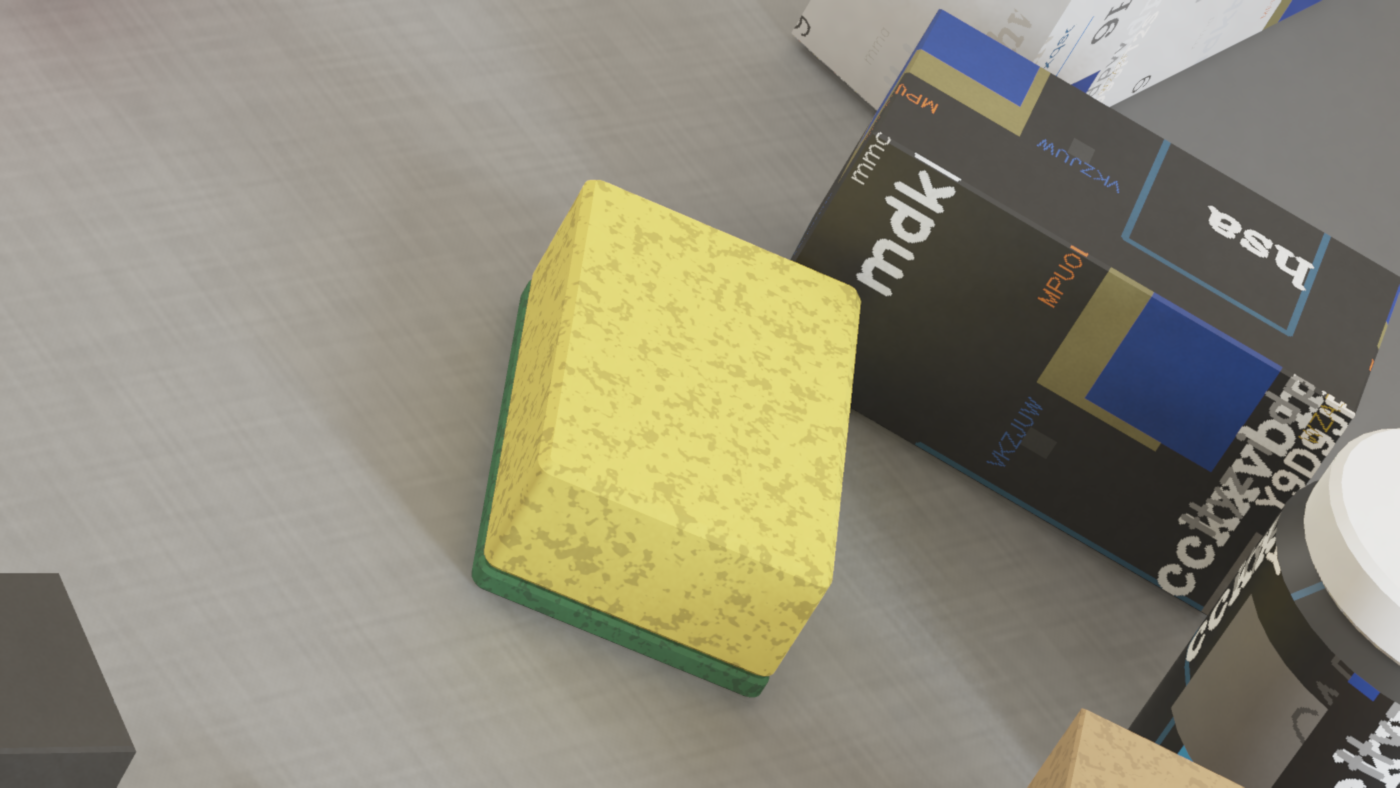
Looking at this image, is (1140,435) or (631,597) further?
(1140,435)

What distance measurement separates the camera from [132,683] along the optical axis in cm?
120.0

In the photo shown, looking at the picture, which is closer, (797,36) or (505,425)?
(505,425)

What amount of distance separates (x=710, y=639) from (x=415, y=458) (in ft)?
0.256

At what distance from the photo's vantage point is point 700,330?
1.304 metres

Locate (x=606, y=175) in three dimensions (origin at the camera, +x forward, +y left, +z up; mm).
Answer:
(1399, 22, 52)

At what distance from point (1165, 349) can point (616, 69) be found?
0.565ft

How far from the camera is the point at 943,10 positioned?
137.8 cm

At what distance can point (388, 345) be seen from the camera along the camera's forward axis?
1.316 m

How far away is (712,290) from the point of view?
1.317 meters

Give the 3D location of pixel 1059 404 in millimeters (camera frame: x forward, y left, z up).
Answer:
(1354, -83, -2)

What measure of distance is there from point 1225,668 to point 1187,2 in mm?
280

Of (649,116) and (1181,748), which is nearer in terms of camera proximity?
(1181,748)

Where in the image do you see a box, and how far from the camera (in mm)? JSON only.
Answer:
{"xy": [1091, 313], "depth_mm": 1338}

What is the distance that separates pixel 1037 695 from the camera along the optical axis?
52.25 inches

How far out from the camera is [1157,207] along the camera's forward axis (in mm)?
1357

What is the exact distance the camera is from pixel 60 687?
111.8cm

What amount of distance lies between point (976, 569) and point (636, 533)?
0.124 m
